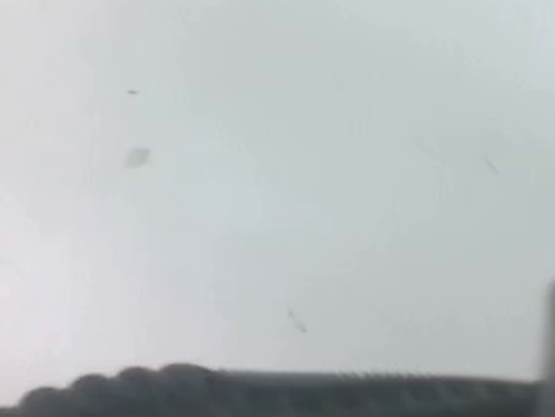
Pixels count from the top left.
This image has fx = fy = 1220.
1. what depth is pixel 35,216 at
About 43.6cm
2. Quick one: depth of pixel 218,212?
About 41.2cm
3. what's the real distance pixel 202,226 to pixel 35,216
About 6.3cm
4. From this vantage point, how far off is pixel 484,86?
About 38.8cm
